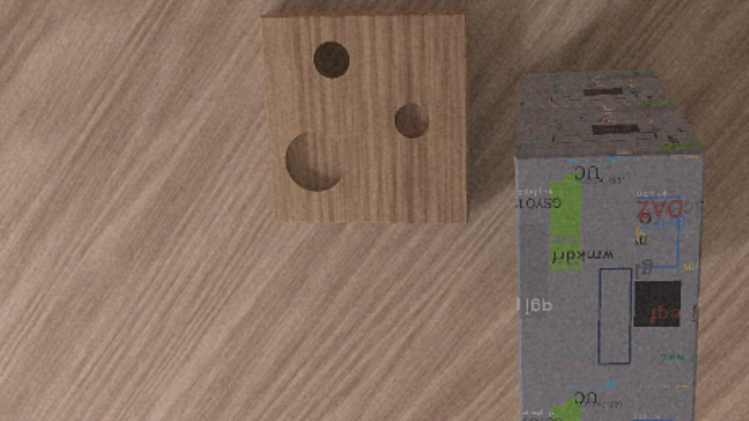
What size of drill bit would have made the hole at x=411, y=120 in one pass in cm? 1.2cm.
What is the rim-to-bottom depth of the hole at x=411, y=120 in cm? 0.5cm.
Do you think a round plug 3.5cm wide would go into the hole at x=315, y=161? No.
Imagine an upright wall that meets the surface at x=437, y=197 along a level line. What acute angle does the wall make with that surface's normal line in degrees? 0 degrees.
